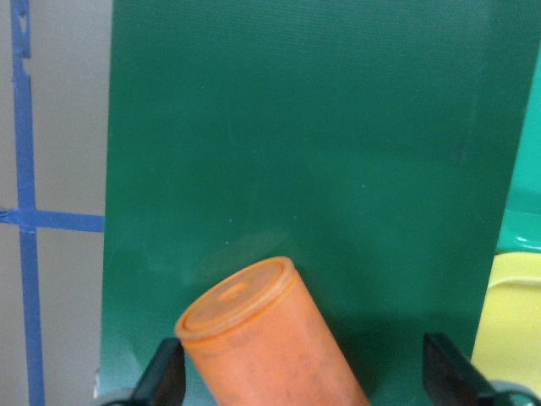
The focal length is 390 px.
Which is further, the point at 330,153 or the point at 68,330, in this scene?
the point at 68,330

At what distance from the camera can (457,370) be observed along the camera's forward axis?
4.62 inches

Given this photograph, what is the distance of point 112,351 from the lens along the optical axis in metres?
0.16

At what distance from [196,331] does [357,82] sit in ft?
0.33

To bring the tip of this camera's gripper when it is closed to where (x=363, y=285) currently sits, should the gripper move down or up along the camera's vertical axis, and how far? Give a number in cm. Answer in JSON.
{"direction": "up", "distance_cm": 2.6}

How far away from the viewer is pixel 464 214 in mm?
147

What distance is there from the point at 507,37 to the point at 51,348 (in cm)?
28.1

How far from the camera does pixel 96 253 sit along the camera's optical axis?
226mm

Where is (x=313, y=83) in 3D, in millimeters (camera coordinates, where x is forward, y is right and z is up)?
(140, 15, 42)

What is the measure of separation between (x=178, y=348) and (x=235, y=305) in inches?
1.17

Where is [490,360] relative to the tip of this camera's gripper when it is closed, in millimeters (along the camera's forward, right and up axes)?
(69, 116, -35)

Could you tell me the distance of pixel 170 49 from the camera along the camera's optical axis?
0.451 ft

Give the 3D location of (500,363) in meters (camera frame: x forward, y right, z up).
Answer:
(0.230, 0.134, -0.094)

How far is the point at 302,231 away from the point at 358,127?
0.04 meters

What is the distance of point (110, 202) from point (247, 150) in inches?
2.16

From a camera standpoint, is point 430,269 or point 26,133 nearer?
point 430,269

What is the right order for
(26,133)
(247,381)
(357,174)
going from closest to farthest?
(247,381)
(357,174)
(26,133)

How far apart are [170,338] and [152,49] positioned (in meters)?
0.10

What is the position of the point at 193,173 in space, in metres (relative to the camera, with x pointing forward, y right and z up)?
(0.146, -0.029, 0.011)

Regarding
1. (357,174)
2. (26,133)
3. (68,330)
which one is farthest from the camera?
(68,330)

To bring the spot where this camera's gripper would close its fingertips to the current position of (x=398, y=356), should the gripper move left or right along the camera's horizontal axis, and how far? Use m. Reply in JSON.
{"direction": "right", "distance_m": 0.039}

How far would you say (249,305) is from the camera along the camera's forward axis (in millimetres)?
124

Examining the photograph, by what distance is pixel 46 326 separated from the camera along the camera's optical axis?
0.24m

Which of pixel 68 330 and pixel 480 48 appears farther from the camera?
pixel 68 330

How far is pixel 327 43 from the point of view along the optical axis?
13.7 cm

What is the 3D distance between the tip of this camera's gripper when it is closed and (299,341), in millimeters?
35

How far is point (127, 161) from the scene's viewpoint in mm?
145
